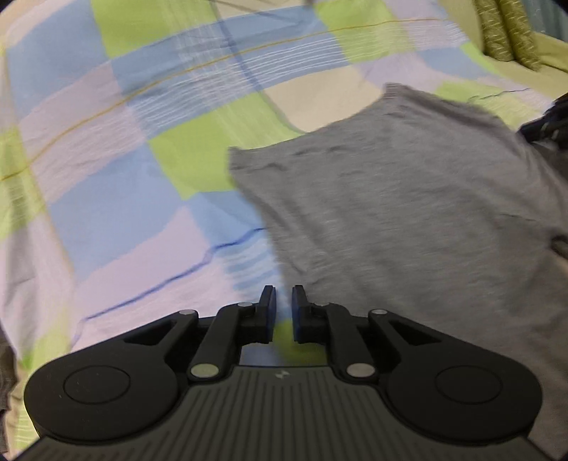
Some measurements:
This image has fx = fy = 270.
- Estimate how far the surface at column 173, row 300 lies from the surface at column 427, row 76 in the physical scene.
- About 51.0 cm.
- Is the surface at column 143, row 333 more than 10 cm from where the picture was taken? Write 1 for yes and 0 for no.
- 0
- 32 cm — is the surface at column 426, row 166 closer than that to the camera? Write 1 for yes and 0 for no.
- 1
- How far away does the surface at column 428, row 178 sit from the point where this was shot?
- About 18.9 cm.
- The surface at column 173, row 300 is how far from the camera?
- About 18.0 cm.
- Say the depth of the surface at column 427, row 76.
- About 36.5 cm.
